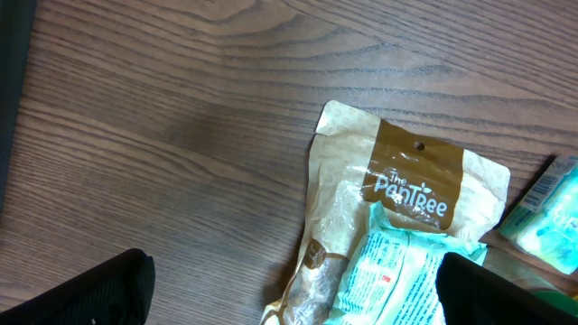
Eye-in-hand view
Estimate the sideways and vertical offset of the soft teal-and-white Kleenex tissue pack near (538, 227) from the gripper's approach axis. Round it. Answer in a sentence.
Aligning the claw with the soft teal-and-white Kleenex tissue pack near (538, 227) in gripper coordinates takes 18 cm right and 6 cm down.

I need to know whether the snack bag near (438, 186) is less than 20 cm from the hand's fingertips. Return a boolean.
true

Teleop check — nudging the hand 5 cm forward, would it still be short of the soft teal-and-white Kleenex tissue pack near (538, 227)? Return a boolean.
true

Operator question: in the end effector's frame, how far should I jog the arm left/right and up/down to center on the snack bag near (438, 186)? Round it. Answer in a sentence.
To line the gripper up with the snack bag near (438, 186) in its own frame, it should move 11 cm right and 3 cm down.

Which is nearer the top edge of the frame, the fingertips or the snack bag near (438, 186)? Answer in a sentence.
The snack bag near (438, 186) is nearer the top of the frame than the fingertips.

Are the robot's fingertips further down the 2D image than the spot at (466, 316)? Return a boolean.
False.

